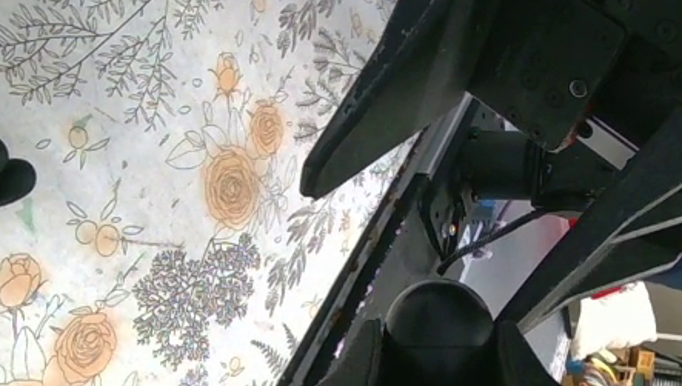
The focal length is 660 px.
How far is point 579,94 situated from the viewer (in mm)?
190

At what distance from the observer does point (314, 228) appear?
412 millimetres

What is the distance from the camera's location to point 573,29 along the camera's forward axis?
0.603 ft

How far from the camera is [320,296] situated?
1.369 ft

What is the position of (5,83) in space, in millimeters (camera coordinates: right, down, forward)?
(-113, -36, 252)

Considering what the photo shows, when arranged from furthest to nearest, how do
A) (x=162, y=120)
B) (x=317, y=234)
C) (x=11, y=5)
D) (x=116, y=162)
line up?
(x=317, y=234)
(x=162, y=120)
(x=116, y=162)
(x=11, y=5)

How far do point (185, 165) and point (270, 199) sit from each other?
6.4cm

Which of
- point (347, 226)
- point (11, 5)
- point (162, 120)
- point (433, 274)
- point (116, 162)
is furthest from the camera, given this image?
point (433, 274)

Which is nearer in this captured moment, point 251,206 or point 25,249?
point 25,249

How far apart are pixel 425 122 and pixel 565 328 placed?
0.90 meters

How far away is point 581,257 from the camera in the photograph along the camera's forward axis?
0.479 ft

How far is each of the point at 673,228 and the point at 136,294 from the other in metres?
0.22

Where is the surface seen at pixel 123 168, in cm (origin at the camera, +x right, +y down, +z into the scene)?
(-8.7, -0.9, 29.3)

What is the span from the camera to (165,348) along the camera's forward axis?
312mm

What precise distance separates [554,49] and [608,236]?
2.72 inches

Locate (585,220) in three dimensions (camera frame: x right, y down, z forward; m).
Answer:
(0.057, 0.006, 0.148)

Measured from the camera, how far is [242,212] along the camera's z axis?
35.6 centimetres

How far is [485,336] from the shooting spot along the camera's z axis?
12.7 centimetres

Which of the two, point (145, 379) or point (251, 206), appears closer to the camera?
point (145, 379)

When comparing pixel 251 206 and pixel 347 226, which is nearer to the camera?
pixel 251 206

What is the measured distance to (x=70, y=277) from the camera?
0.893 feet

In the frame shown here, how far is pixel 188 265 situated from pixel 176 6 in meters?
0.12

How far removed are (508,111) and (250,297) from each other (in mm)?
199
